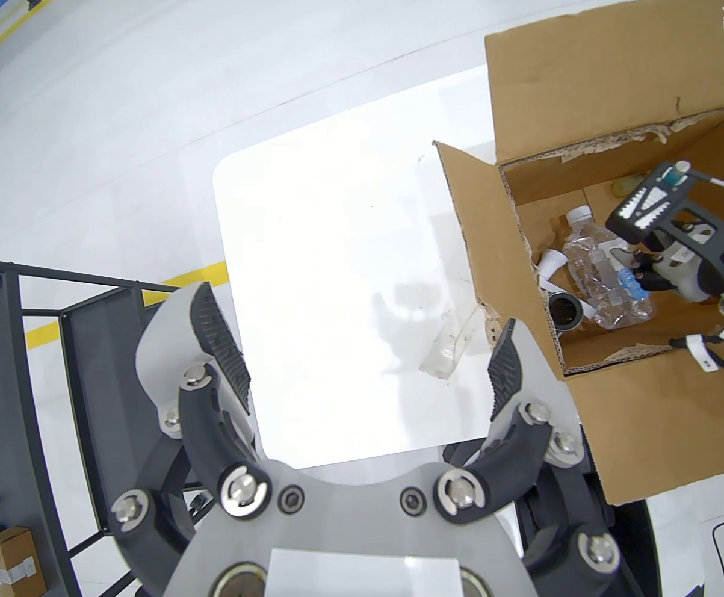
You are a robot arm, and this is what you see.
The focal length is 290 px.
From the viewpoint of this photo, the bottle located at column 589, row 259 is 15.9 inches away.
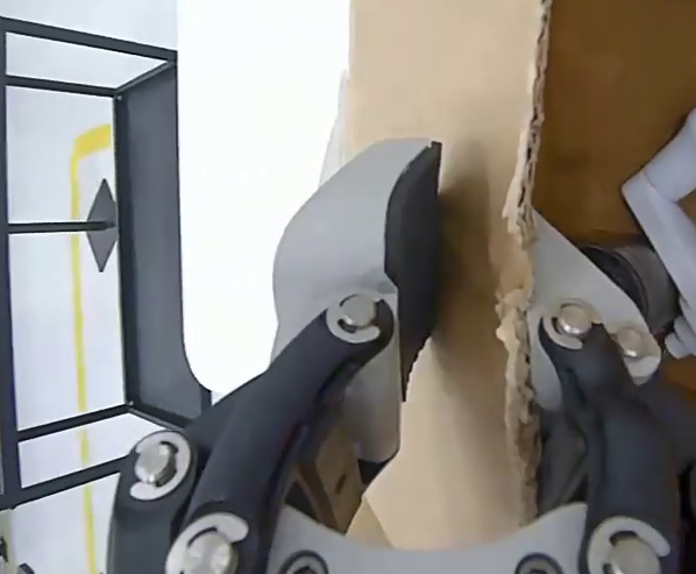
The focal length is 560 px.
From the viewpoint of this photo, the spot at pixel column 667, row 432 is 3.0 inches away.
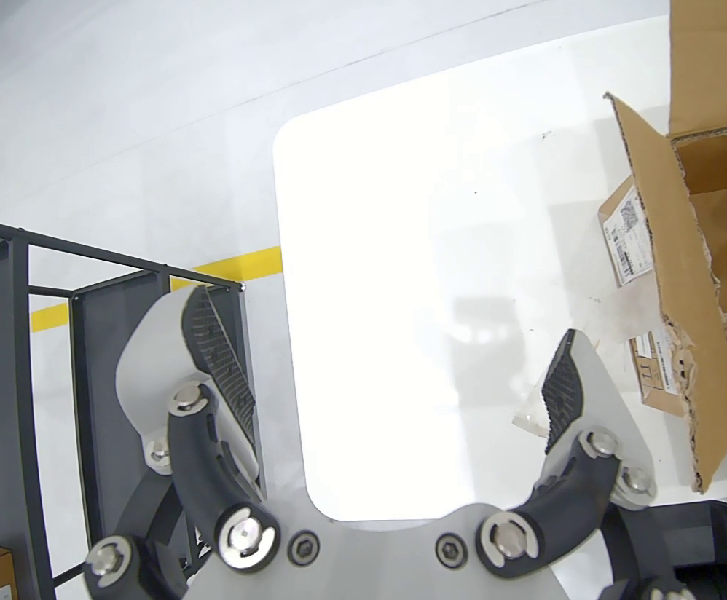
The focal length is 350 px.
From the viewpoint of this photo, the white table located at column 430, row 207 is 18.6 inches away.
